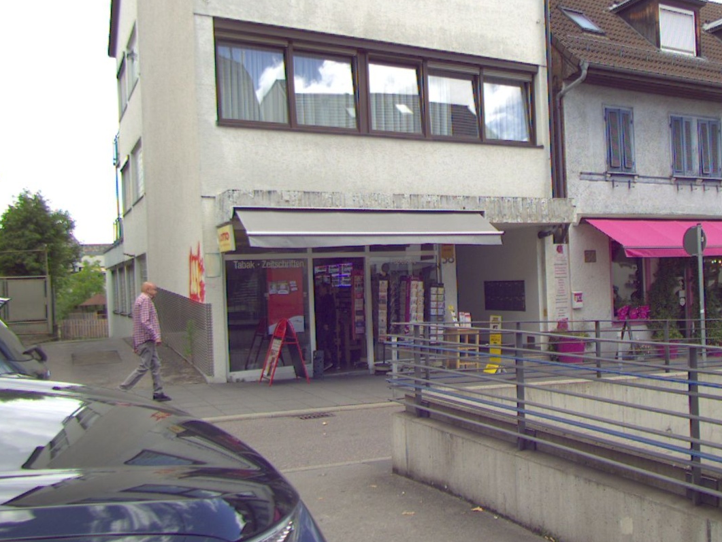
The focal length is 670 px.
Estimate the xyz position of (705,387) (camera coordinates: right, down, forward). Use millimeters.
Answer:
(3619, 1179, 6780)

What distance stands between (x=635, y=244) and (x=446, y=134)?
480 cm

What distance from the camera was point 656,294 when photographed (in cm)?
1625

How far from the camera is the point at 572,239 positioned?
15503mm

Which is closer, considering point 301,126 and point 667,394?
point 667,394

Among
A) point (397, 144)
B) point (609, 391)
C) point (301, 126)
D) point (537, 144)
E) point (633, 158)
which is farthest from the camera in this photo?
point (633, 158)

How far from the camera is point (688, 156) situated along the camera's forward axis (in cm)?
1714

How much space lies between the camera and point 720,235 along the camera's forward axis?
15774 millimetres

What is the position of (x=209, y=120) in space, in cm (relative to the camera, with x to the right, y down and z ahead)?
(-261, -251, 1190)

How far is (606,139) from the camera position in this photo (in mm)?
15905

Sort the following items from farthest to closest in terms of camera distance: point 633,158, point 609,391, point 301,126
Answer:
1. point 633,158
2. point 301,126
3. point 609,391

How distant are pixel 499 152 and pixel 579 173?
2406 millimetres

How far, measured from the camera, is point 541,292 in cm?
1509

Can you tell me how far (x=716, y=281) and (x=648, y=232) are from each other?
188 inches

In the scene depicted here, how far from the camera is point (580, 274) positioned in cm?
1554

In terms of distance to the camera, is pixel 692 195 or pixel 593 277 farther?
pixel 692 195

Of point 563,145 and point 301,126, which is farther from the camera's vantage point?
point 563,145

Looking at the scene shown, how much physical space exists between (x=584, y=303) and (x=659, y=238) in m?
2.21

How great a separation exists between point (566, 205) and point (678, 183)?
16.1ft

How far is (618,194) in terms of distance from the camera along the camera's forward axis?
16.0 m

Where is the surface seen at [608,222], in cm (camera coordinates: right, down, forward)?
(573, -108, 1512)

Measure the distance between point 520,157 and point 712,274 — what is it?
7767mm

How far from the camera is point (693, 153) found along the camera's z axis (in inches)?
680
